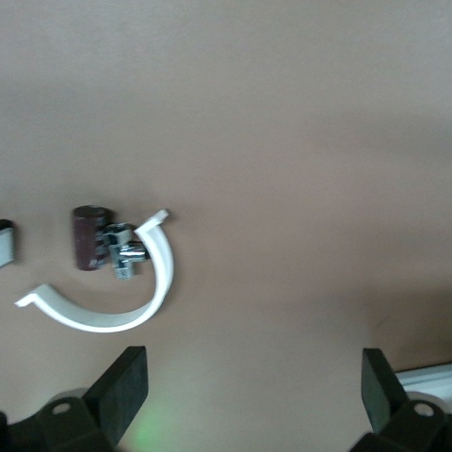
Distance of the white curved clip at [111, 322] from the lens? Tell me briefly.

Close to 41.0 centimeters.

Side of the white curved clip at [111, 322] with respect to the end effector: left or right? Tell me briefly.

Left, judging by the image.

